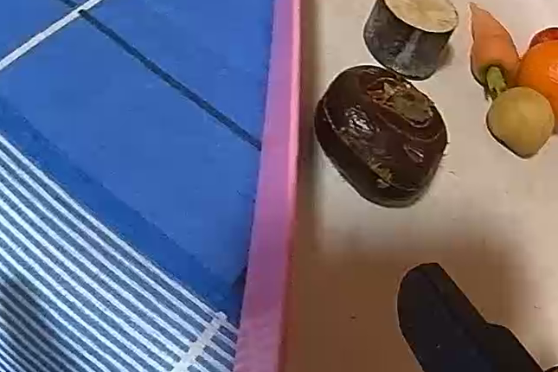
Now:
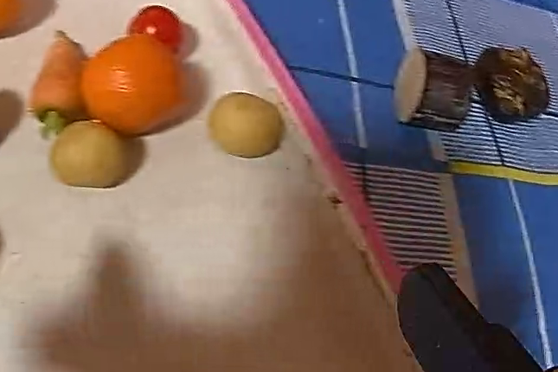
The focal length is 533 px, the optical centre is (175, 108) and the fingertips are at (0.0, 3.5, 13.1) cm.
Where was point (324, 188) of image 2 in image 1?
out of view
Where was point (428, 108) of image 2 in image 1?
out of view
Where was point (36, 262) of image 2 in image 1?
[470, 190]
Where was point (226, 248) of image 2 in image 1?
out of view
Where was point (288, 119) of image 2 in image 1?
out of view
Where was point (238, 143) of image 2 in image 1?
out of view
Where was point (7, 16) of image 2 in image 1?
out of view
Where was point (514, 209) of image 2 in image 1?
out of view
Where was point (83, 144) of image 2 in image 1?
[537, 108]
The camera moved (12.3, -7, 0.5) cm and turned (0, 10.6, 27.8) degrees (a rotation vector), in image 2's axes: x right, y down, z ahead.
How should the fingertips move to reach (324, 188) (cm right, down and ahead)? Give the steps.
In image 1: out of view, so can't triangulate
Depth by eye ≈ 18.9 cm
Right of the camera ≈ 5.5 cm
Down from the camera ≈ 2.9 cm
Offset = (right, down, depth) - fingertips = (5.5, 2.9, 18.9) - (0.0, 3.5, 13.1) = (5.5, -0.6, 5.8) cm
Between the fingers? no
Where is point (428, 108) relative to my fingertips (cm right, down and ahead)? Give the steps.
In image 1: out of view, so can't triangulate
Depth by eye ≈ 22.1 cm
Right of the camera ≈ 11.4 cm
Down from the camera ≈ 0.0 cm
Offset = (right, down, depth) - fingertips = (11.4, 0.0, 22.1) - (0.0, 3.5, 13.1) = (11.4, -3.5, 9.0) cm
Between the fingers? no
